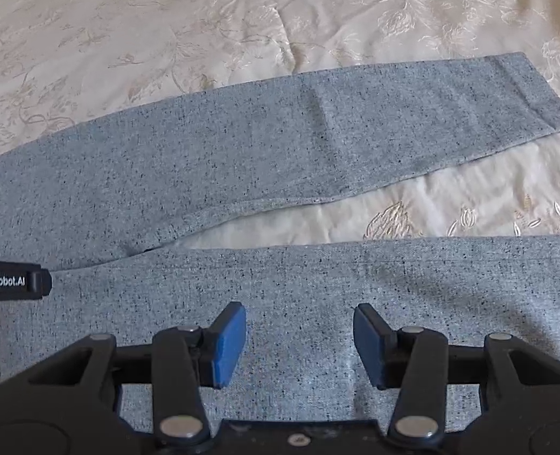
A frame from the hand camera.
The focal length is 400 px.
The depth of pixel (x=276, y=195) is 369 mm.
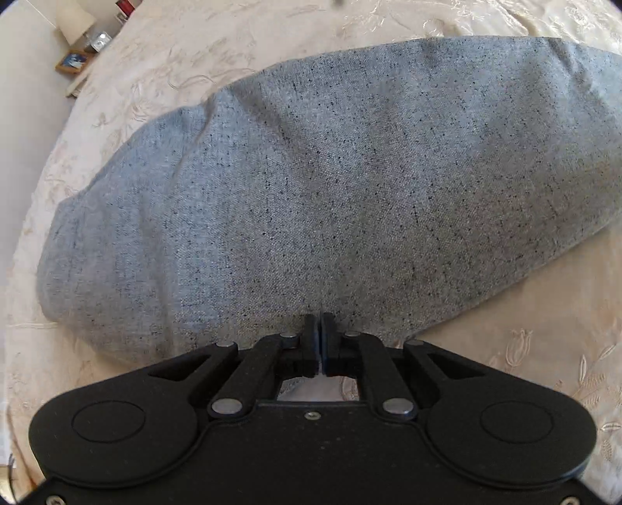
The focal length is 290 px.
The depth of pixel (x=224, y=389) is 66 mm.
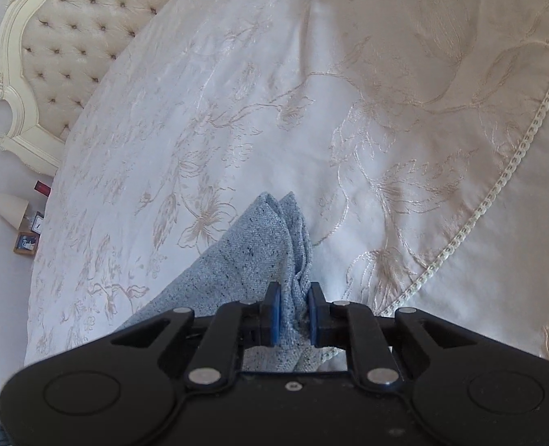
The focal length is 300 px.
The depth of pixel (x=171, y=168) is 372 mm.
